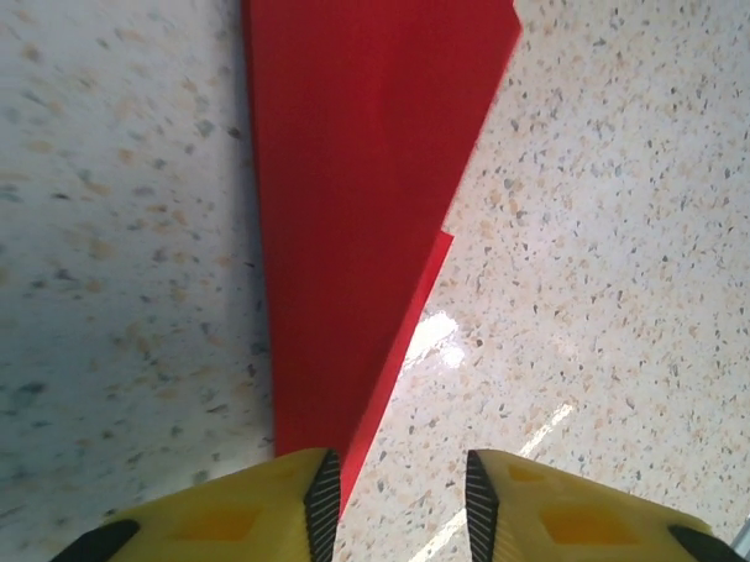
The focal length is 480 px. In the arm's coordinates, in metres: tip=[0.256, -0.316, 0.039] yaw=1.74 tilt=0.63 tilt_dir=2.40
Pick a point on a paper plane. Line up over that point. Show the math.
Paper plane: at (360, 185)
Where the gripper would land: (353, 431)
Offset right in the image ≈ 0.004 m
Offset up in the image ≈ 0.057 m
Image right, in the arm's axes = (cos(yaw), sin(yaw)) = (cos(1.74), sin(1.74)) = (-0.168, 0.986)
Image up, in the arm's axes = (-sin(yaw), cos(yaw)) = (-0.986, -0.168)
Move = offset right * image right + offset up * image up = 0.004 * (-0.168, 0.986) + 0.057 * (-0.986, -0.168) = (-0.057, -0.006) m
New position = tip + move = (0.256, -0.316) + (-0.057, -0.006) = (0.199, -0.322) m
Distance to move = sqrt((-0.057)^2 + (-0.006)^2) = 0.057 m
Lined up to begin with (within 0.02 m)? 0.057 >= 0.02, so no
